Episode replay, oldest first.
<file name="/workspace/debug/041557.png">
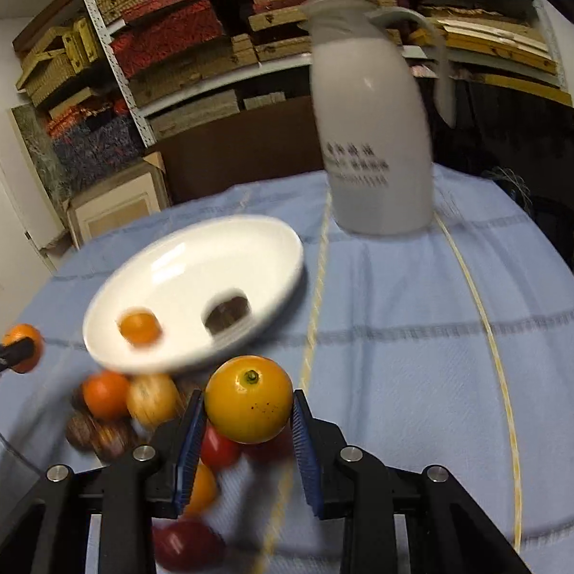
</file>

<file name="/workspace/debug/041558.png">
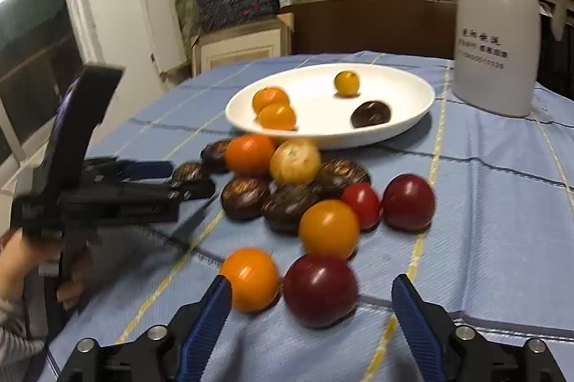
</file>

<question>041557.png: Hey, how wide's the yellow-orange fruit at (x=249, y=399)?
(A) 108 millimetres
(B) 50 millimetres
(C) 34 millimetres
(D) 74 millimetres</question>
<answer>(C) 34 millimetres</answer>
